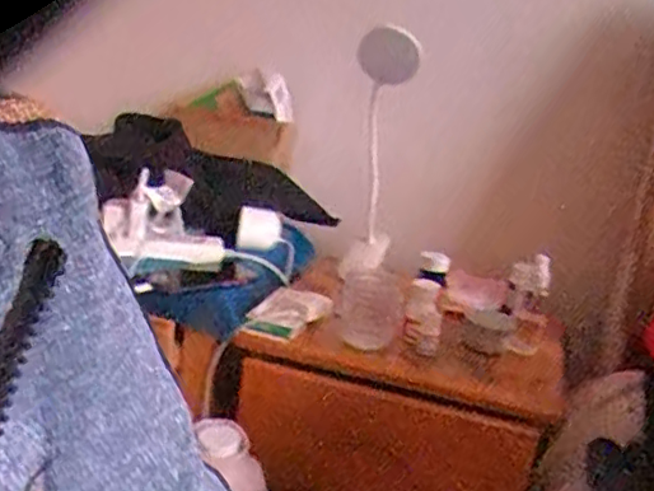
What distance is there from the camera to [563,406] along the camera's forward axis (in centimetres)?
88.2

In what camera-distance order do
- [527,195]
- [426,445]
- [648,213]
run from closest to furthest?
[648,213]
[426,445]
[527,195]

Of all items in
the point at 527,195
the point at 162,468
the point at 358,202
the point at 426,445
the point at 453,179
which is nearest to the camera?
the point at 162,468

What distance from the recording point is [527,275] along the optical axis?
3.367 feet

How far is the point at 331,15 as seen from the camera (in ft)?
4.068

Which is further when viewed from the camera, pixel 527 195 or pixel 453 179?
pixel 453 179

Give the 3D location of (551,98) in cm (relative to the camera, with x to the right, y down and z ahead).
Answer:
(26.6, -17.4, 84.0)

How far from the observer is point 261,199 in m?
1.171

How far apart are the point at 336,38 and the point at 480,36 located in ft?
1.107

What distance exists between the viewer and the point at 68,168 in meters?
0.235

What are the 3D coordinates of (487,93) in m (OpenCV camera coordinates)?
(0.220, -0.207, 0.969)

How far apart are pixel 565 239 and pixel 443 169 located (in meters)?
0.262

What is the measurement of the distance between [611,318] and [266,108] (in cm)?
68.6

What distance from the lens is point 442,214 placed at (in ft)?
3.815

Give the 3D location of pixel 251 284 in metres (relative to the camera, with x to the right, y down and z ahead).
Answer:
(-0.114, 0.059, 1.078)

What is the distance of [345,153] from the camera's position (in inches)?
49.00

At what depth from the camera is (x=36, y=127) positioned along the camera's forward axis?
9.36 inches

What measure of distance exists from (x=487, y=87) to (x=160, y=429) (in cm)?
80.1

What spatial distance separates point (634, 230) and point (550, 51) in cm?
22.5

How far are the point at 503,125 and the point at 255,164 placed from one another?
455mm

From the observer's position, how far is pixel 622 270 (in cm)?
85.2

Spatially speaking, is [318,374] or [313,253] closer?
[318,374]

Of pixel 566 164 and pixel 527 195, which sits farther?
pixel 527 195
